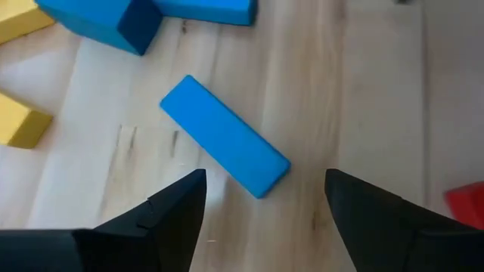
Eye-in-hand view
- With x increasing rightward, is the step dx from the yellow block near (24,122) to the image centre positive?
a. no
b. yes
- b
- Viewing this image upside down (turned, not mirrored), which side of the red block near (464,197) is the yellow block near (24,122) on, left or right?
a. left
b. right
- b
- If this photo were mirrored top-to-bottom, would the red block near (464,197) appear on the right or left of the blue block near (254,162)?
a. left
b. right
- b
